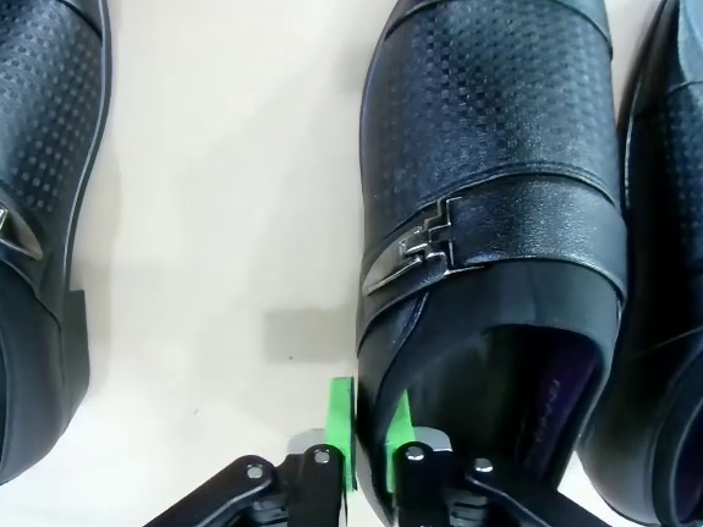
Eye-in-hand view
> From the viewpoint of this shot, is the spot at pixel (460, 25) under 0.2 meters away?
[A] Yes
[B] No
A
> Let me know whether the spot at pixel (152, 100) is farther from the camera than 0.4 meters.
[A] Yes
[B] No
B
> How far are the spot at pixel (460, 25) and the spot at pixel (366, 40) from each other?
[A] 0.048 meters
[B] 0.202 meters
[C] 0.416 meters
[D] 0.098 meters
A
> Is the spot at pixel (366, 40) or the spot at pixel (98, 459) the nearer one?
[A] the spot at pixel (366, 40)
[B] the spot at pixel (98, 459)
A
> what's the real distance the spot at pixel (695, 327) to the spot at pixel (98, 459)
[A] 0.141 meters
[B] 0.209 meters
[C] 0.309 meters
C
> How far apart, point to point, are the spot at pixel (245, 77) and the spot at pixel (281, 450)?
[A] 0.101 meters
[B] 0.181 meters
B
> Depth of the spot at pixel (281, 450) from the viewer?
[A] 0.135 meters
[B] 0.217 meters
B
> is the camera less than 0.07 meters away from the spot at pixel (695, 327)
[A] No
[B] Yes
A
